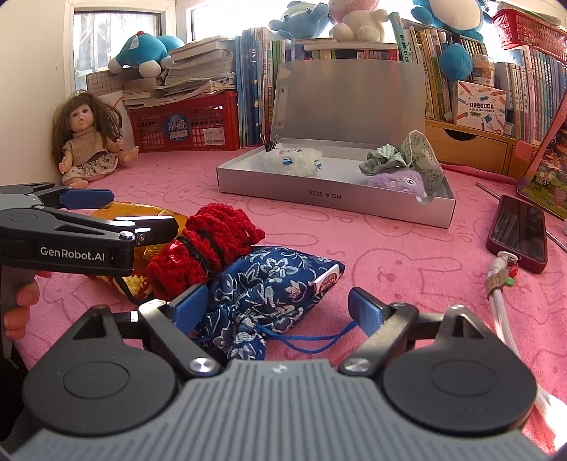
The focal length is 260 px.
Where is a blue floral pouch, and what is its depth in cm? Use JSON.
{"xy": [266, 290], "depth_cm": 12.9}
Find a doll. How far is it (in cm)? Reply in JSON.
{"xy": [87, 146], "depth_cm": 48.3}
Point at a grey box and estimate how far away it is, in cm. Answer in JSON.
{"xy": [339, 107], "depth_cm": 49.4}
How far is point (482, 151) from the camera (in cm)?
41.1
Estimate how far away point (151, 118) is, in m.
0.659
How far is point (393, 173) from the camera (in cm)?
29.9
